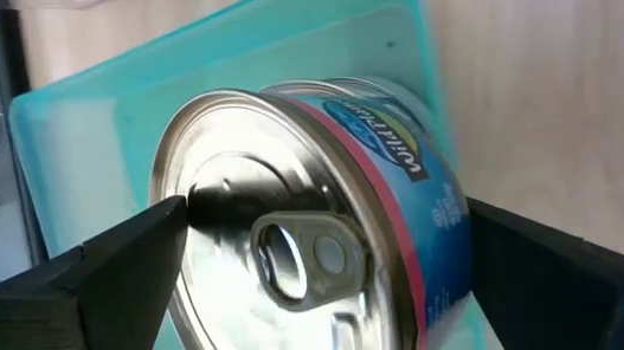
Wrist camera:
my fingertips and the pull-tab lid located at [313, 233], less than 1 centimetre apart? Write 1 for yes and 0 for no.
0
